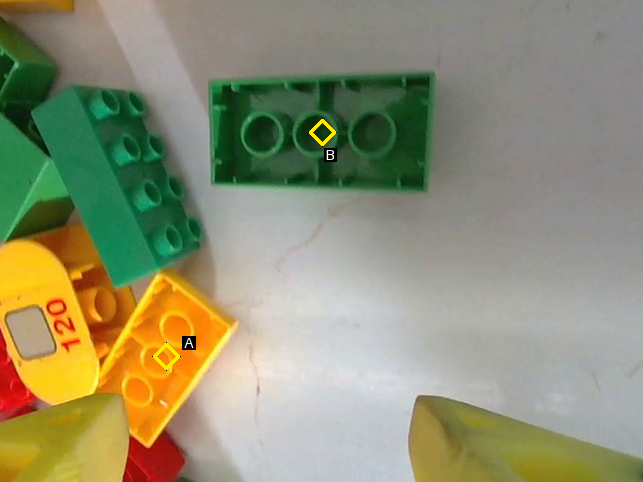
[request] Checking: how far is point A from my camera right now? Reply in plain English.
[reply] Around 17.6 cm.
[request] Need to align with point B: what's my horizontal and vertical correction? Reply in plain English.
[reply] That's 1.5 cm right and 3.6 cm up.
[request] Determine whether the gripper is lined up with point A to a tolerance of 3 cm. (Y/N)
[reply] N
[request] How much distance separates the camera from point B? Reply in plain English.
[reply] It's roughly 14.4 cm from the lens.
